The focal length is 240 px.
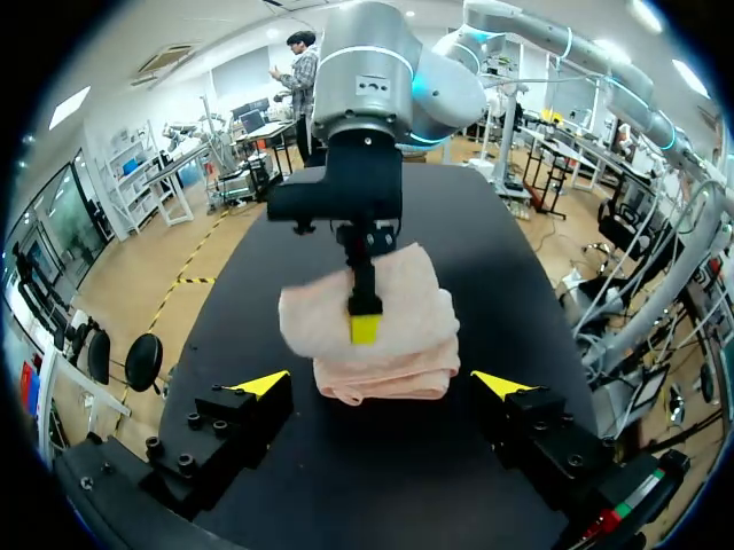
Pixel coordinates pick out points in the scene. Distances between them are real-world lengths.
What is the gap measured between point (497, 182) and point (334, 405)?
96.35 inches

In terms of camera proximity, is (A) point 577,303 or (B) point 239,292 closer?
(B) point 239,292

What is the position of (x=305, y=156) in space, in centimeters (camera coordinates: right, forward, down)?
(-64.7, 193.9, -116.4)

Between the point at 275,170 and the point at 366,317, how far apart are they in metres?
2.880

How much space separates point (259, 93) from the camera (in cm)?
303.4

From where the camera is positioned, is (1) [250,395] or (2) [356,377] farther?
(2) [356,377]

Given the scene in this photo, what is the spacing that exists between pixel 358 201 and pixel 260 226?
46.5cm

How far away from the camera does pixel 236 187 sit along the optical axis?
2.088 m

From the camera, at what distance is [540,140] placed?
1.501m

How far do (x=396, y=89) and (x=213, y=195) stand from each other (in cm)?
287.8

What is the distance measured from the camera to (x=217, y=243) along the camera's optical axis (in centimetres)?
178.3

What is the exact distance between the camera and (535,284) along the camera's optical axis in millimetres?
386

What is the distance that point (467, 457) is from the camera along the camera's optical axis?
0.704 feet

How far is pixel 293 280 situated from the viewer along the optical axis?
0.414 meters

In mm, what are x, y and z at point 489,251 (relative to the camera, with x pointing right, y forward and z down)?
(225, 448, -64)

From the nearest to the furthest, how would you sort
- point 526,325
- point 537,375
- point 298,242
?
point 537,375
point 526,325
point 298,242

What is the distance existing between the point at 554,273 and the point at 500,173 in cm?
124.7

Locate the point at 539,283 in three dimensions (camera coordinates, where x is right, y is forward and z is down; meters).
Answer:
(0.309, 0.387, 0.000)

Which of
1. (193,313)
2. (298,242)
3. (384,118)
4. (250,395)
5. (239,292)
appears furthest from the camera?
(193,313)

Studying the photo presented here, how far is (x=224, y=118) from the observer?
196.3 centimetres

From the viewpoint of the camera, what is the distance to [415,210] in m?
0.549

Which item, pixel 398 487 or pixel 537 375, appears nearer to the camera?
pixel 398 487

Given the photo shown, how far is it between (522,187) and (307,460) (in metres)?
2.584
